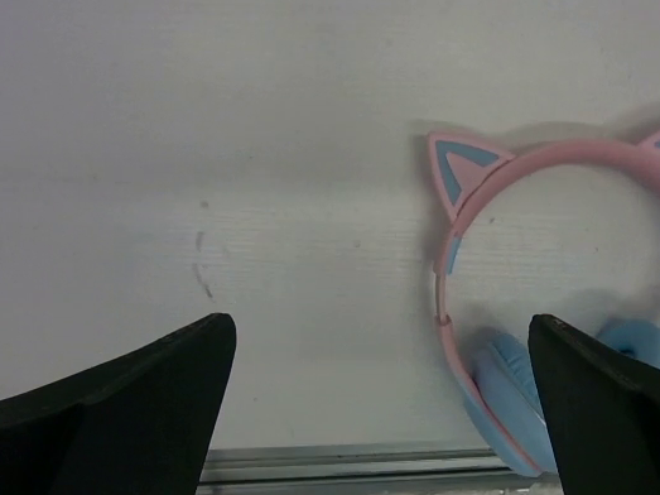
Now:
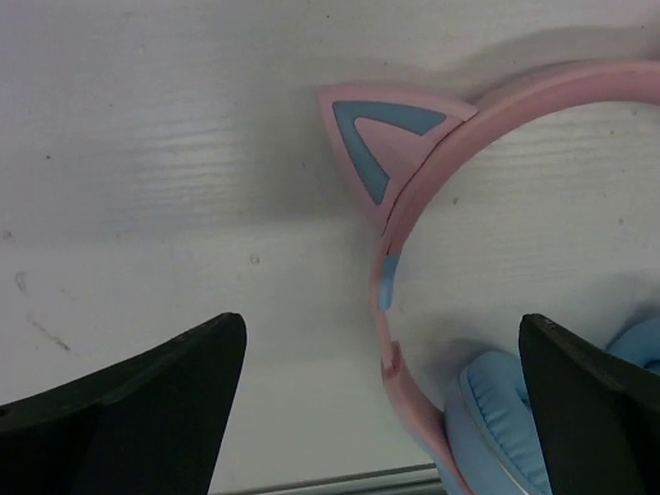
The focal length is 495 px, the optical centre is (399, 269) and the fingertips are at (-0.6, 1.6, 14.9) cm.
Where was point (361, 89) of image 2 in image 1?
[452, 135]
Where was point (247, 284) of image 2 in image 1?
[347, 264]
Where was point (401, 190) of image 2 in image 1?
[467, 198]
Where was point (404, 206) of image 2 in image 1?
[468, 208]
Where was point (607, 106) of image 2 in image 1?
[589, 171]
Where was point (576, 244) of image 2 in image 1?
[568, 261]
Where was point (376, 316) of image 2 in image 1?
[440, 282]
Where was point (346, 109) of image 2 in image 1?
[442, 145]
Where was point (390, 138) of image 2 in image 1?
[465, 166]
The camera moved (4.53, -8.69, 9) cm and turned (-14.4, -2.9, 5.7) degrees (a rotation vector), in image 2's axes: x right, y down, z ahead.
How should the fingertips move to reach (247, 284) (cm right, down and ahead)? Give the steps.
In image 1: (347, 264)
Lens distortion: small
With the camera's turn undone = (347, 264) rotated by (14.4, 2.9, -5.7) degrees = (364, 141)
Parallax in y = 141 - 284 = -143 px
Pixels from centre = 141 - 269 = -128 px
Depth = (focal length * move down - pixels from centre * move ahead) / parallax = (495 * (-8.69) - (-128) * 9) / (-143) = (-4301.55 - (-1152)) / (-143) = -3149.55 / (-143) = 22.0 cm
Right of the camera = (x - centre x) * depth / focal length = (247 - 399) * 22.0 / 495 = -6.8 cm
Down from the camera = (y - centre y) * depth / focal length = (284 - 269) * 22.0 / 495 = 0.7 cm
From the fingertips = (right, down, depth) - fingertips = (-6.8, 0.7, 22.0) - (-0.6, 1.6, 14.9) = (-6.2, -0.9, 7.1) cm
If I closed now, would that point be between the fingertips? no
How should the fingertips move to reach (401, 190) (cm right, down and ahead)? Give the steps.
In image 1: (467, 198)
Lens distortion: small
With the camera's turn undone = (467, 198) rotated by (14.4, 2.9, -5.7) degrees = (484, 54)
Parallax in y = 54 - 190 = -136 px
Pixels from centre = 54 - 269 = -215 px
Depth = (focal length * move down - pixels from centre * move ahead) / parallax = (495 * (-8.69) - (-215) * 9) / (-136) = (-4301.55 - (-1935)) / (-136) = -2366.55 / (-136) = 17.4 cm
Right of the camera = (x - centre x) * depth / focal length = (401 - 399) * 17.4 / 495 = 0.1 cm
Down from the camera = (y - centre y) * depth / focal length = (190 - 269) * 17.4 / 495 = -2.8 cm
From the fingertips = (right, down, depth) - fingertips = (0.1, -2.8, 17.4) - (-0.6, 1.6, 14.9) = (0.7, -4.4, 2.5) cm
If I closed now, would that point be between the fingertips? no
